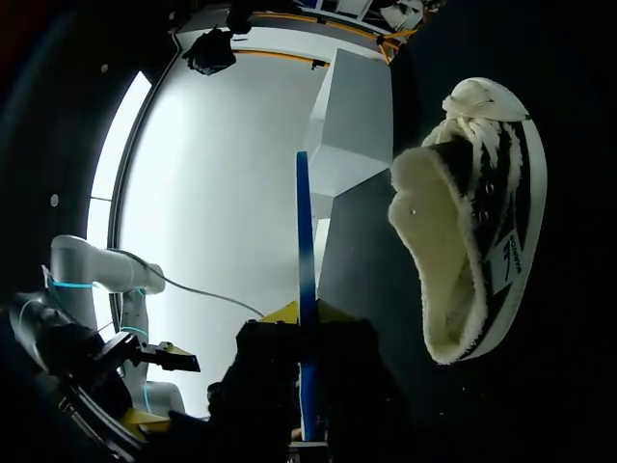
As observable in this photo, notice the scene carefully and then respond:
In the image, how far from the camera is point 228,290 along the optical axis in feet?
4.756

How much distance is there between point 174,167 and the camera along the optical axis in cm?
136.8

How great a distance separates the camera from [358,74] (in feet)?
1.102

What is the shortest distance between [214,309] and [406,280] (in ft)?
5.006

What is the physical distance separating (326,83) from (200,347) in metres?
1.953

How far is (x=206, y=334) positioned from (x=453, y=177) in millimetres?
1812

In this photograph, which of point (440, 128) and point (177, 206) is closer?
point (440, 128)

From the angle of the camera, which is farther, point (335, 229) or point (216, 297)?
point (216, 297)

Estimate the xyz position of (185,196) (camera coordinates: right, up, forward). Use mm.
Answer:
(-987, 264, 1390)

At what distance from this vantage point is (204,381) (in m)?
1.337

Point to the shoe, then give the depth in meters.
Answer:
(482, 222), 0.076 meters

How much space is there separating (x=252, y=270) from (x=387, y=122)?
137.6 centimetres

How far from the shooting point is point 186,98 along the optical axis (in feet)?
4.442

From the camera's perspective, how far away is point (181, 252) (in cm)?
139.0

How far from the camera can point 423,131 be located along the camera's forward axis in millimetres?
252

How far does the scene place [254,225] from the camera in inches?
58.45

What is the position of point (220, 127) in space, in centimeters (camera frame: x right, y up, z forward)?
(-73.5, 83.7, 141.0)

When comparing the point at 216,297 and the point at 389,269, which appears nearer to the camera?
the point at 389,269
